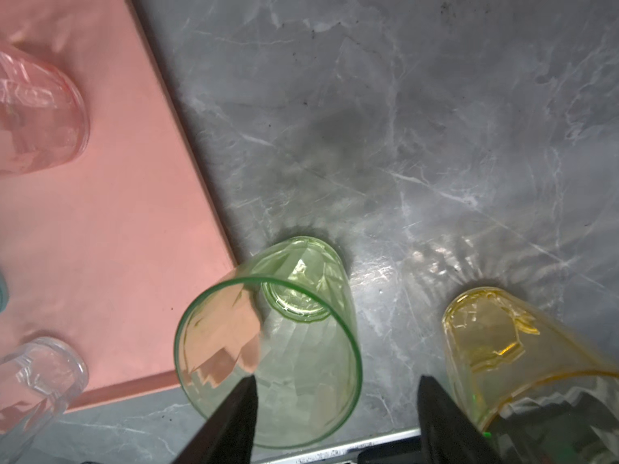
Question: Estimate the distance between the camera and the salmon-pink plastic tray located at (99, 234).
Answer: Around 20.7cm.

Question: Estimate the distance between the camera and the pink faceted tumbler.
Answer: Around 14.0cm.

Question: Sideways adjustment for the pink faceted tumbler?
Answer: Left: 16.7cm.

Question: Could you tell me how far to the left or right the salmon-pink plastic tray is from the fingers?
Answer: Left: 17.6cm.

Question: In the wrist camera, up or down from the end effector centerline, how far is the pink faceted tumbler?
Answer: Up: 7.7cm.

